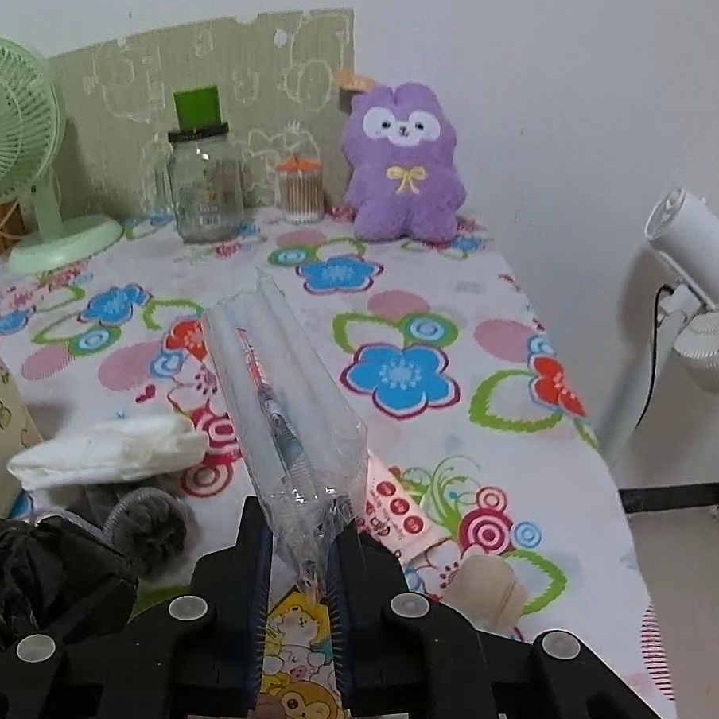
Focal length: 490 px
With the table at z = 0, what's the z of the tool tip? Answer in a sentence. To bring its tips level with the table, the hand must descend 9 cm.
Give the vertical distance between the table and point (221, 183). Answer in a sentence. Relative to the table, the height of point (221, 183) is 7 cm.
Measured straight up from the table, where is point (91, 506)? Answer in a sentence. Relative to the table, the height of point (91, 506) is 3 cm.
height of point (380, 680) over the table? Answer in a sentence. Measured up from the table, point (380, 680) is at 12 cm.
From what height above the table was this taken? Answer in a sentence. The camera is 20 cm above the table.
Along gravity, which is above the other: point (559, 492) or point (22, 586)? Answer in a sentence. The one that's higher is point (22, 586).
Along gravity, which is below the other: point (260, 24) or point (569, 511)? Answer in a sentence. Of point (260, 24) and point (569, 511), point (569, 511) is lower.
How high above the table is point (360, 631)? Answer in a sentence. Measured up from the table, point (360, 631) is at 12 cm.
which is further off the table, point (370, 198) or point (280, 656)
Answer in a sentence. Of point (370, 198) and point (280, 656), point (370, 198) is higher.
